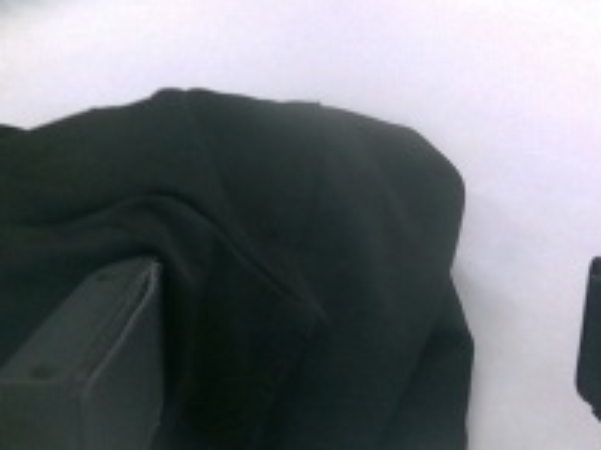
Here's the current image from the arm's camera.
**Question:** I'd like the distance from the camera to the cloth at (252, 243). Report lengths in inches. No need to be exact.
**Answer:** In camera coordinates, the cloth at (252, 243) has a depth of 5 inches.

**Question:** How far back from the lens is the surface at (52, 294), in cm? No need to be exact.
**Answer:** Seen from the camera, the surface at (52, 294) lies at a depth of 11 centimeters.

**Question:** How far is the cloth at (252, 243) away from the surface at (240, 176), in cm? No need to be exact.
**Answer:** The actual distance between the cloth at (252, 243) and the surface at (240, 176) is close to 2 centimeters.

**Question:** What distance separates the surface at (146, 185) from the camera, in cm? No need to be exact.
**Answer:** The distance from the camera to the surface at (146, 185) is 13 centimeters.

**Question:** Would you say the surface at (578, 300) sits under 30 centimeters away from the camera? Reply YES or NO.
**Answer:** YES

